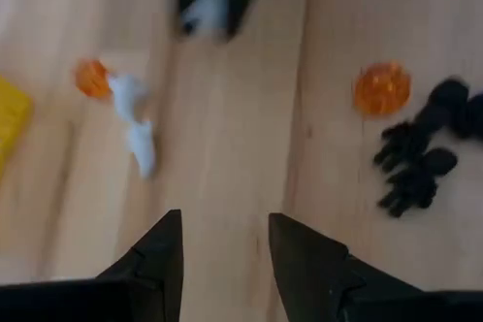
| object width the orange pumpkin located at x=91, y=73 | 0.020 meters. |
